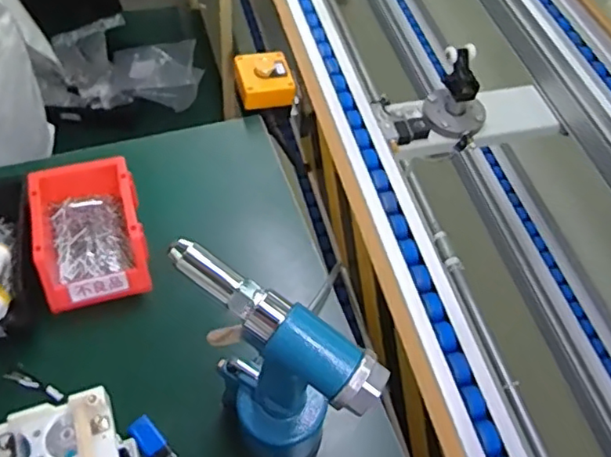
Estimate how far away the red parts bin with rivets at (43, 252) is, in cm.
65.9
